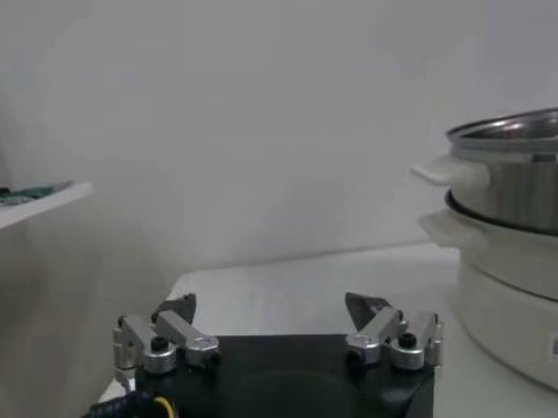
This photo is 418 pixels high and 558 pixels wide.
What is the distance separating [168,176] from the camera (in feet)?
2.29

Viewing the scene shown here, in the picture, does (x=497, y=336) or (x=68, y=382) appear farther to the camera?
(x=68, y=382)

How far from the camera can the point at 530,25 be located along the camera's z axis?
615 mm

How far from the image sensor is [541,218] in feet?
0.99

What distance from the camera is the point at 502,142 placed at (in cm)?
31.3

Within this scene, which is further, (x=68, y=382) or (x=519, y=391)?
(x=68, y=382)

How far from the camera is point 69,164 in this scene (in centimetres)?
70.0

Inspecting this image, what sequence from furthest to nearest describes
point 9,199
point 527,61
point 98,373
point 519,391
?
point 98,373 > point 527,61 > point 9,199 > point 519,391

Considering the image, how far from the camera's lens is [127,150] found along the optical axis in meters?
0.69

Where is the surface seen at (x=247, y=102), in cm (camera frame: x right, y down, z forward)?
(-5.8, -18.8, 66.1)

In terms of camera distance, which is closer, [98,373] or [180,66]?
[180,66]

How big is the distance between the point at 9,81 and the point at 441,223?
77.4 centimetres

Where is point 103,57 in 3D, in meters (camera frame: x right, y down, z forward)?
(-0.317, -0.274, 0.652)

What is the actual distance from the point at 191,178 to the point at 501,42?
1.860ft

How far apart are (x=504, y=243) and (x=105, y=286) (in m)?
0.71

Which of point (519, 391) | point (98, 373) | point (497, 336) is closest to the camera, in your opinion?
point (519, 391)

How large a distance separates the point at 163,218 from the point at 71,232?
20.0 centimetres

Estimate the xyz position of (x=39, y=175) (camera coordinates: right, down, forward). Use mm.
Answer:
(-478, -67, 707)

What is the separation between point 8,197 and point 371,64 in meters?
0.59

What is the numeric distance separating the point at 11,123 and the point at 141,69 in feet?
0.94

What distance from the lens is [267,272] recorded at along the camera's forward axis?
669 millimetres

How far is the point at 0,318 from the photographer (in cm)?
78.4

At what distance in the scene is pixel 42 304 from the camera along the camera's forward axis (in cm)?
77.2
